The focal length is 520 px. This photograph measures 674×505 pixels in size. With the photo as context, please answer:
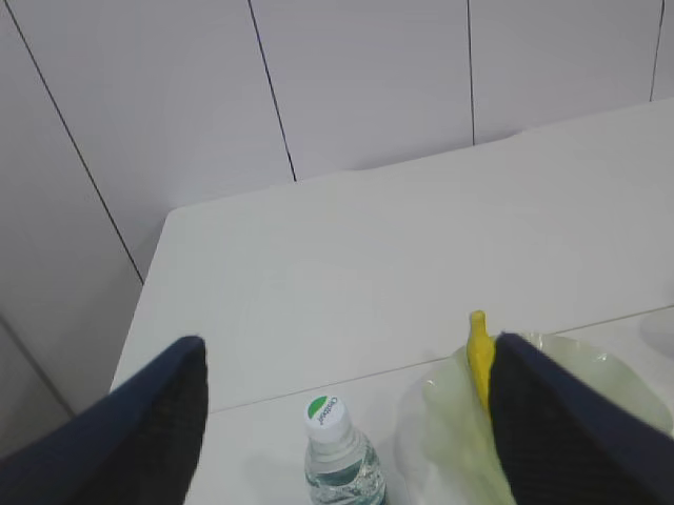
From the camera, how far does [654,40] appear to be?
106.9 cm

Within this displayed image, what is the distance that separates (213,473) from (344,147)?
71.3cm

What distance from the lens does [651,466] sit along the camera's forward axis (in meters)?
0.068

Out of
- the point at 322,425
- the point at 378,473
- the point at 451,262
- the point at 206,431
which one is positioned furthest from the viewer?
the point at 451,262

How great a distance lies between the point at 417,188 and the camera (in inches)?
39.60

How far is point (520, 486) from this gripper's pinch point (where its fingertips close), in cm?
4.2

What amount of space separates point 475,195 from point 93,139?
29.14 inches

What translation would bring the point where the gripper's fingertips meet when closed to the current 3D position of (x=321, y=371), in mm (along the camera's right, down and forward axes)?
(-23, 139, 530)

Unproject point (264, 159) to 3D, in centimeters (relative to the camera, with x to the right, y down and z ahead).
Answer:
(-15.3, -16.0, 108.5)

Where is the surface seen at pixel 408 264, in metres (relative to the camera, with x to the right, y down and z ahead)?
(0.109, 0.045, 0.806)

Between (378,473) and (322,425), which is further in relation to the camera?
(378,473)

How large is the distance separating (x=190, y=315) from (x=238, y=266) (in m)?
0.126

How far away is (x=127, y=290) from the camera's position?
121.2 cm

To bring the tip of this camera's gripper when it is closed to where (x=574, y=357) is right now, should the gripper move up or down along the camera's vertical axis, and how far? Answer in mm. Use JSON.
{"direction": "down", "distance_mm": 95}

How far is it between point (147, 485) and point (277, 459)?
1.666ft

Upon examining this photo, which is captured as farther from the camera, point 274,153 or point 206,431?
point 274,153

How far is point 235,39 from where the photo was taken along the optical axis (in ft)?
3.117

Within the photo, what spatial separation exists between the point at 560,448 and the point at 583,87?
1179mm

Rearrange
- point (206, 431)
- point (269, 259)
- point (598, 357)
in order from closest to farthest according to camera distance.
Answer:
1. point (598, 357)
2. point (206, 431)
3. point (269, 259)

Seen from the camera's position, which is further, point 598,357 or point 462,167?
point 462,167

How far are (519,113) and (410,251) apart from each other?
19.06 inches

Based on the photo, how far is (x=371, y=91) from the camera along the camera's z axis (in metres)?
1.038

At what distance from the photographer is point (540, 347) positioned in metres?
0.557

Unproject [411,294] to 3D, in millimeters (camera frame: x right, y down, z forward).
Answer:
(106, 84, 746)

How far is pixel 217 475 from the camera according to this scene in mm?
553

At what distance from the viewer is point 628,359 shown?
58.8 centimetres

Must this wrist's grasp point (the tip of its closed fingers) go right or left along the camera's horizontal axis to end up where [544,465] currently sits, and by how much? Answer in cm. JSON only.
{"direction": "right", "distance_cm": 3.4}
